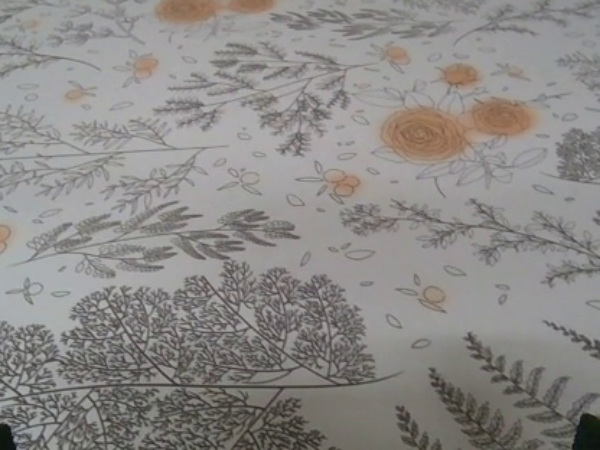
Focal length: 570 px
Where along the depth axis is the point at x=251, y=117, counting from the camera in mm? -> 278 millimetres
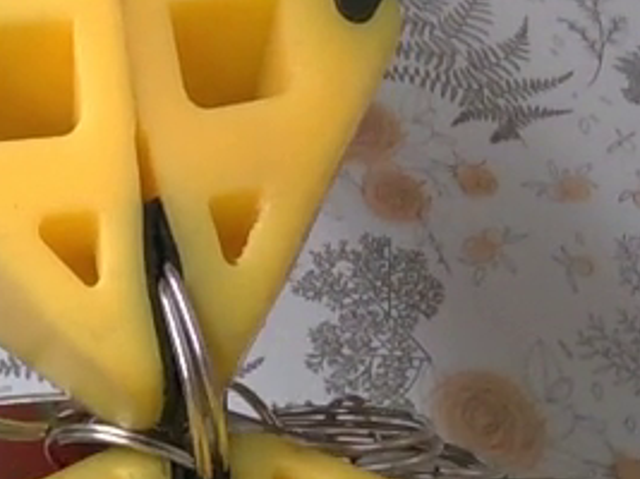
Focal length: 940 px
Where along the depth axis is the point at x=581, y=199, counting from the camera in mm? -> 434 millimetres
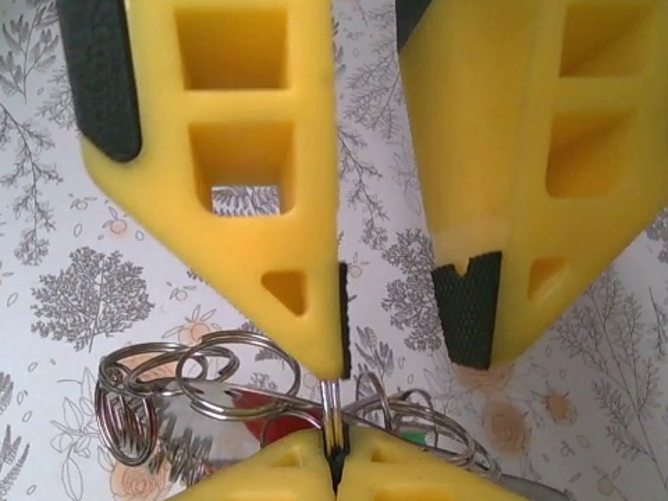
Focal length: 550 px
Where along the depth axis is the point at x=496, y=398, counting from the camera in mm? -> 318 millimetres
